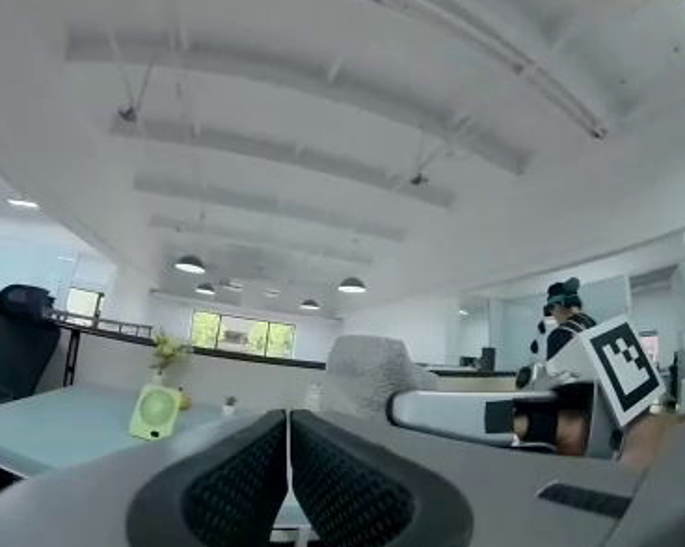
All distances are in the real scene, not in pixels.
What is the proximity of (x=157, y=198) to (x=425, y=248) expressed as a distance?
16.926 ft

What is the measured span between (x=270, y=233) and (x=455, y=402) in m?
5.975

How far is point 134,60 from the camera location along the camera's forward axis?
1.788 meters

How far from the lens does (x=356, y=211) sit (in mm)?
5196

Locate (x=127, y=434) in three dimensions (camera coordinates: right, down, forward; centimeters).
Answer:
(-58.0, 46.5, 57.4)

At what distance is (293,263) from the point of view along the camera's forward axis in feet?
21.906

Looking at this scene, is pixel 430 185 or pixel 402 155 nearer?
pixel 402 155

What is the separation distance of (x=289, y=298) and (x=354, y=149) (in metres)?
4.085

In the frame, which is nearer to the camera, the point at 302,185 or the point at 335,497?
the point at 335,497

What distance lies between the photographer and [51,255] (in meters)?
3.528

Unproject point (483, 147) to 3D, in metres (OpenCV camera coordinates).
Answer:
(1.770, -1.518, 3.235)

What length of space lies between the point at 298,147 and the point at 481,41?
254.1 centimetres

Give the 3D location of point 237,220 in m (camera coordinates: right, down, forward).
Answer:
(-2.099, -1.090, 5.326)

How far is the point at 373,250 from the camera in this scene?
6353 millimetres

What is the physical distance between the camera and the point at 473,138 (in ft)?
10.419

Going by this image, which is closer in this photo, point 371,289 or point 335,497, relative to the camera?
point 335,497

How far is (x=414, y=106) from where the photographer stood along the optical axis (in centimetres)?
284.3

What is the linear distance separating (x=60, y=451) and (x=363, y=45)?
3.100m

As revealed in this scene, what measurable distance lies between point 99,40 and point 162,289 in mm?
5297

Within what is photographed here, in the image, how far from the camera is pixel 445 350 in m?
4.756

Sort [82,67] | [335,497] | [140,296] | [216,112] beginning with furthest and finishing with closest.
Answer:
[140,296] > [216,112] > [82,67] > [335,497]

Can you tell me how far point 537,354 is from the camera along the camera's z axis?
14.688ft

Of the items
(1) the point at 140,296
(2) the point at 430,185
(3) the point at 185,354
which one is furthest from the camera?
(1) the point at 140,296
